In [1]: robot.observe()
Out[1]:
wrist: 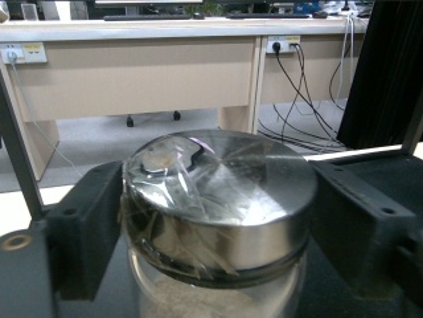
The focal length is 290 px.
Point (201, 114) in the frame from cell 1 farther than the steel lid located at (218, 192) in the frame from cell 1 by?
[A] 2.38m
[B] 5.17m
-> [A] 2.38m
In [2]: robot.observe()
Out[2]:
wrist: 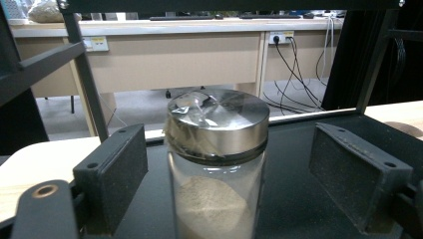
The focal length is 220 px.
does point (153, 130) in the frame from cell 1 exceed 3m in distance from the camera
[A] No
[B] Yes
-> [A] No
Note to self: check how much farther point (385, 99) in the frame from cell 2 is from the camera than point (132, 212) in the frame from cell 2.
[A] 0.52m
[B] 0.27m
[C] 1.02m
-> [C] 1.02m
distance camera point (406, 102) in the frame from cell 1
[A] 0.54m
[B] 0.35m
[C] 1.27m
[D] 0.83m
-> [C] 1.27m
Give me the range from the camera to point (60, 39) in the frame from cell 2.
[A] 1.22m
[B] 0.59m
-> [A] 1.22m
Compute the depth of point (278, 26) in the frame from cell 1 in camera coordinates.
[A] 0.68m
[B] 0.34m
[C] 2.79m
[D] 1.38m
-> [D] 1.38m
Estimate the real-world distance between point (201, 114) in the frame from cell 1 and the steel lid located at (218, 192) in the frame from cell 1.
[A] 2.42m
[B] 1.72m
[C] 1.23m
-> [A] 2.42m
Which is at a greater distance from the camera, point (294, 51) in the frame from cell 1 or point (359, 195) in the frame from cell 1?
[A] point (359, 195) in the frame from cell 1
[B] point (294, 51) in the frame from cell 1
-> [B] point (294, 51) in the frame from cell 1
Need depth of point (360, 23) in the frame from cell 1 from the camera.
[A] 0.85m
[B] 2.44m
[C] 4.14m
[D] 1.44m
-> [D] 1.44m
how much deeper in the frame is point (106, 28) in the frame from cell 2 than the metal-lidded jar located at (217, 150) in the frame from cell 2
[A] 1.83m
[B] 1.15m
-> [B] 1.15m
